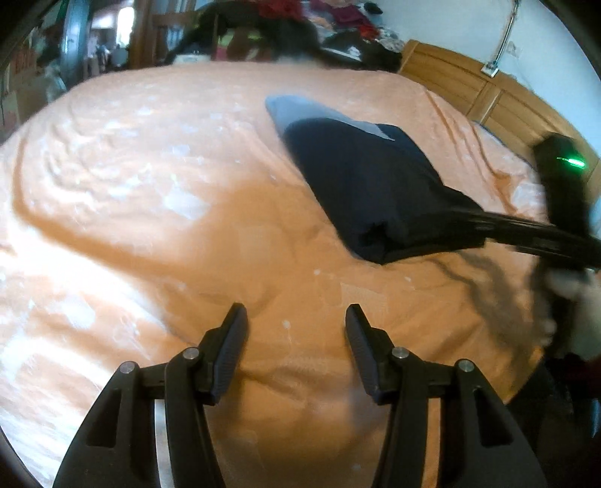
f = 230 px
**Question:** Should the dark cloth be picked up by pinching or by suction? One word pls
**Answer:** Pinching

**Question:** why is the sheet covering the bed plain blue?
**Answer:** It isn't blue, the sheet is orange.

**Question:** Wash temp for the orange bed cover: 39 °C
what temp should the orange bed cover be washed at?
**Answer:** 39 °C

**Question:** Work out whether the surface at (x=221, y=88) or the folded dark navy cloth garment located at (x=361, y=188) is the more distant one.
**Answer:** The surface at (x=221, y=88)

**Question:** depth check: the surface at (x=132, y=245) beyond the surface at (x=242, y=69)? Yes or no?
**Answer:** No

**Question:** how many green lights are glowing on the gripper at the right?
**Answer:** just one

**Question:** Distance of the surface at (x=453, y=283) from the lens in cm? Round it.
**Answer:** 20 centimetres

